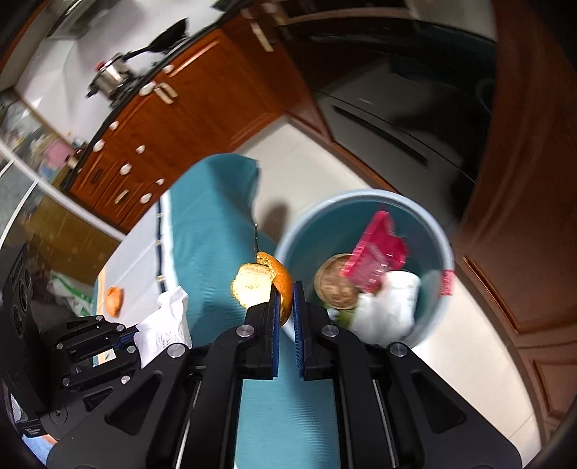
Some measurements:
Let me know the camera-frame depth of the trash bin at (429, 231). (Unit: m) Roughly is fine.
approx. 0.24 meters
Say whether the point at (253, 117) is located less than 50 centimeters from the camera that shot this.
nope
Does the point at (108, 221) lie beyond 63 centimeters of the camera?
yep
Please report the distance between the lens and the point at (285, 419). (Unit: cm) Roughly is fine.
approx. 16 centimeters
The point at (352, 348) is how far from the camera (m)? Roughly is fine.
approx. 0.07 meters
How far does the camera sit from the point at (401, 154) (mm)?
approx. 442 millimeters
